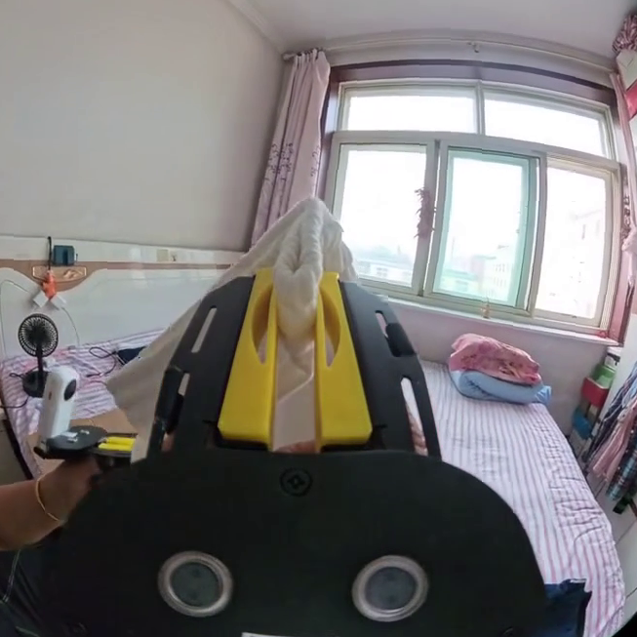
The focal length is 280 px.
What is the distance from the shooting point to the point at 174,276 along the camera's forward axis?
2.419m

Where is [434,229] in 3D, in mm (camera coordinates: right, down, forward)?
(1380, -990, 2970)

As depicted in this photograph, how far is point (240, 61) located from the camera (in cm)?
219.6

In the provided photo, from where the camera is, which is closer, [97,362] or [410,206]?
[97,362]

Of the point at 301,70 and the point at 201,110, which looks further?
the point at 301,70

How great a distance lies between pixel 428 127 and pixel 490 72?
1.137 metres

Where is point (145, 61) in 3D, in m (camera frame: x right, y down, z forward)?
(-1.459, -2.136, 1.356)

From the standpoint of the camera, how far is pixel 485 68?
6.785ft

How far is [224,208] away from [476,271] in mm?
3036

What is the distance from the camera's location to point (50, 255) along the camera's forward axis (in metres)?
1.316

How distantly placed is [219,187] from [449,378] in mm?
3101

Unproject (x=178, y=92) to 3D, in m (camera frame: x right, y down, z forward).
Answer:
(-1.294, -2.069, 1.769)

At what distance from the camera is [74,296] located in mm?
1557

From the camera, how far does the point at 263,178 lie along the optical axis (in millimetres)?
3222

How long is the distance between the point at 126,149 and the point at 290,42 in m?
2.863

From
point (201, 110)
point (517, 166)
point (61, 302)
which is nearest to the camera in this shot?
point (61, 302)

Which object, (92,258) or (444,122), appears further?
(444,122)

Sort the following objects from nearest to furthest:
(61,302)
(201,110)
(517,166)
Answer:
(61,302) < (201,110) < (517,166)

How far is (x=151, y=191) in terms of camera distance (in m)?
1.979

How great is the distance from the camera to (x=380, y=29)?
6.991 feet

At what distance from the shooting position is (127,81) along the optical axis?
1.324 meters

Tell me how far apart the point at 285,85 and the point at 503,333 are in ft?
13.575

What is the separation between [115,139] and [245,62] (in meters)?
1.969
